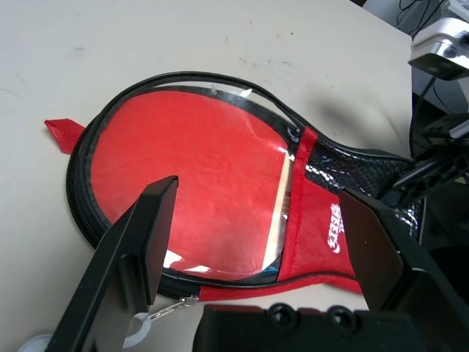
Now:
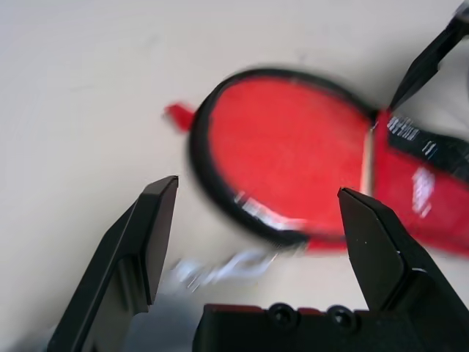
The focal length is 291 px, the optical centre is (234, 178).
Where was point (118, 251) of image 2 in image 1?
on the gripper
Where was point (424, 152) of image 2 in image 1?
[340, 189]
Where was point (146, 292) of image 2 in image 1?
on the gripper
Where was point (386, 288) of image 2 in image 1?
on the gripper
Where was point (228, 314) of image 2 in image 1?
on the gripper
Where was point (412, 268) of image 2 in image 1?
on the gripper
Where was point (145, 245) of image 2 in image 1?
on the gripper
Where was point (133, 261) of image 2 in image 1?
on the gripper
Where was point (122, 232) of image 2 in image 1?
on the gripper
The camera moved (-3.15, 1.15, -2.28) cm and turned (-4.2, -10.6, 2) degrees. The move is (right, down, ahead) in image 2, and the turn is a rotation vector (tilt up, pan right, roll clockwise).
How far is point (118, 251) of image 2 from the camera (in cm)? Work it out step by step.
In image 1: it moves with the camera, so can't triangulate
Estimated depth ~ 7.8 cm
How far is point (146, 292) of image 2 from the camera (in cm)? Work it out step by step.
In image 1: it moves with the camera, so can't triangulate
Estimated depth ~ 8.7 cm
